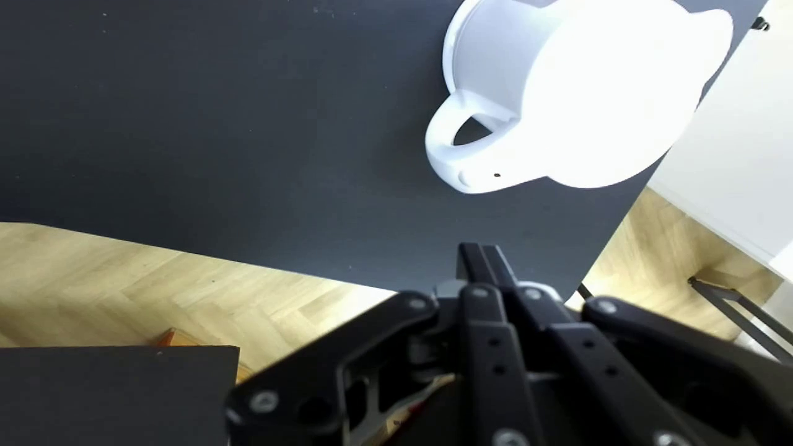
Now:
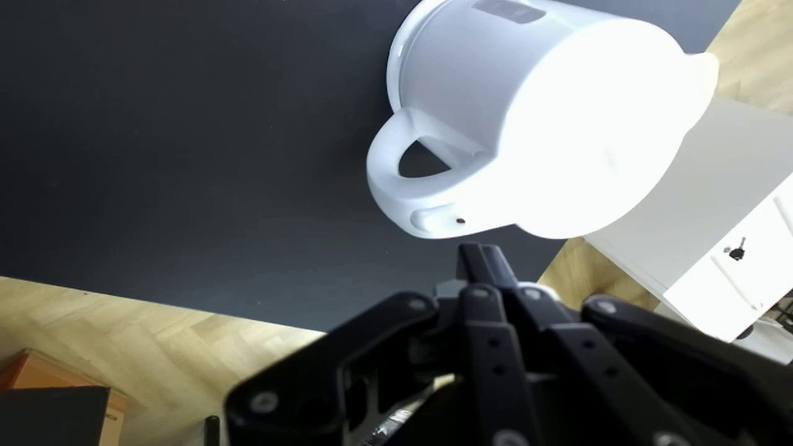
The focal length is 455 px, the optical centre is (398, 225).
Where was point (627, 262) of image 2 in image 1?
[729, 232]
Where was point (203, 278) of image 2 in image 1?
[305, 247]
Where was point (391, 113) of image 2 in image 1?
[448, 95]
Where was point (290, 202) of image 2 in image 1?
[369, 179]
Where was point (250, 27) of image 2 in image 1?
[328, 38]
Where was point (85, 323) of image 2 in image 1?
[214, 306]
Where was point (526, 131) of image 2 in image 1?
[545, 96]
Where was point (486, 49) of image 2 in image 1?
[513, 32]
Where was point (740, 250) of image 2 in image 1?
out of view
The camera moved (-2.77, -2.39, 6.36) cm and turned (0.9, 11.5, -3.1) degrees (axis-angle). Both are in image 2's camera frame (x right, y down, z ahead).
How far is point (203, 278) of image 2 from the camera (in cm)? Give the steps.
Match in image 1: (305, 247)
Lens distortion: small
Corrected for the turn = (305, 247) rotated by (-0.9, -11.5, 3.1) degrees = (203, 248)
Disparity in y = 248 - 278 = -30 px
Pixels from centre = 248 - 225 = 23 px
Depth = (focal length * move down - pixels from centre * move ahead) / disparity = (455 * (-2.39) - 23 * 6.36) / (-30) = (-1087.45 - 146.28) / (-30) = -1233.73 / (-30) = 41.1 cm
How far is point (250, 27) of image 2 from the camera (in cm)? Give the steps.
Match in image 1: (328, 38)
Lens distortion: small
Corrected for the turn = (328, 38) rotated by (-0.9, -11.5, 3.1) degrees = (242, 31)
Disparity in x = 242 - 250 = -8 px, too small to triangulate
Depth by eye ≈ 32.3 cm
